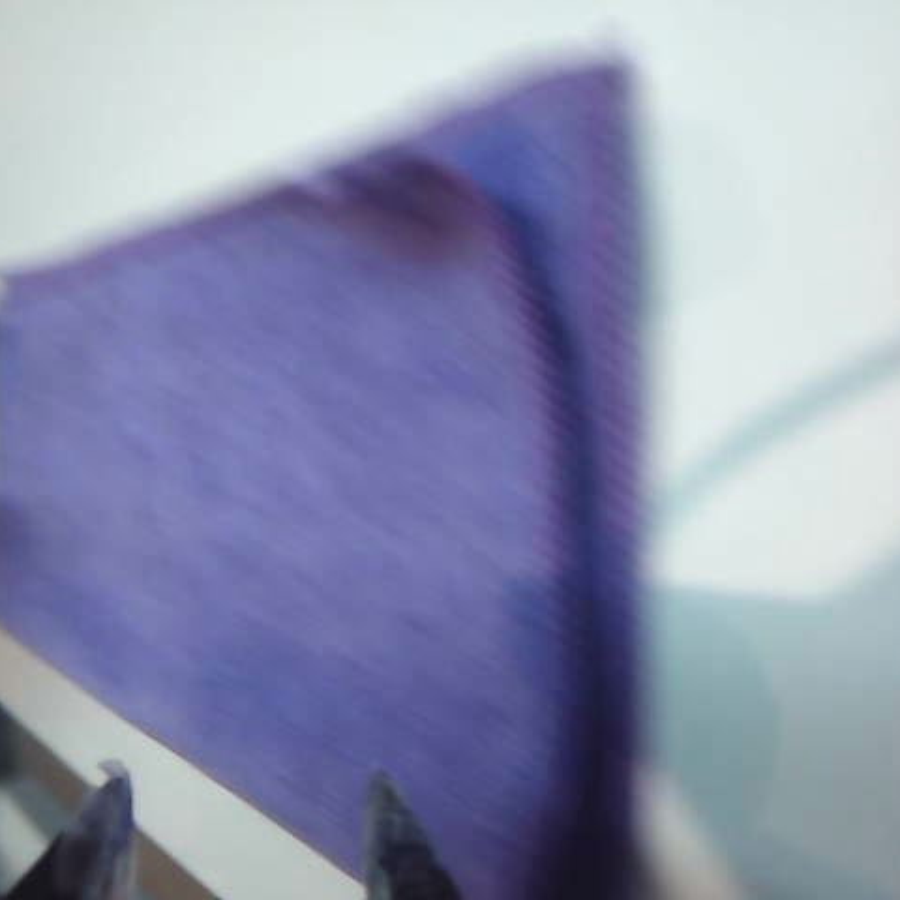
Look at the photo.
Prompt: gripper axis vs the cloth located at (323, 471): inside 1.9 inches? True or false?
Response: true

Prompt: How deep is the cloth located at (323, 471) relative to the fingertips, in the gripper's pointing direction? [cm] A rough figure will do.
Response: 9 centimeters

